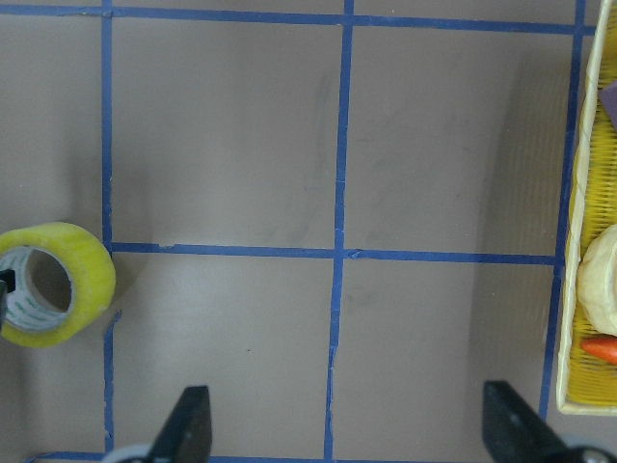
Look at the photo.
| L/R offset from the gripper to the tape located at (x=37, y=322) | 270mm to the left. |
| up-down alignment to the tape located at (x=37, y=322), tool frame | 53mm down. |
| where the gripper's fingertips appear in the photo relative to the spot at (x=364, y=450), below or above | Above. |
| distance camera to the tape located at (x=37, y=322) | 418mm. |
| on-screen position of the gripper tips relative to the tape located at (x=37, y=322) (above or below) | Below. |
